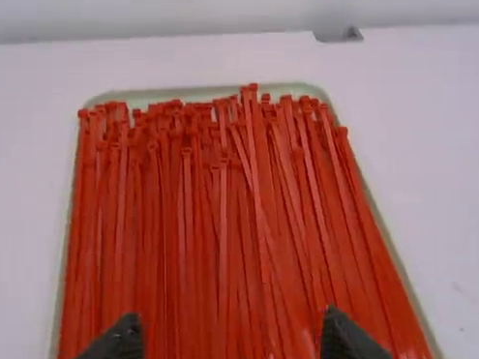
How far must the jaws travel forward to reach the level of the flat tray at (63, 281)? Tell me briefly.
The flat tray at (63, 281): 15.2 centimetres.
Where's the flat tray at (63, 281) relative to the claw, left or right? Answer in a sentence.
Pretty sure it's left.
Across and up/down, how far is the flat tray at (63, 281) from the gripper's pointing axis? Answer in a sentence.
Go 12.5 centimetres to the left and 11.0 centimetres down.
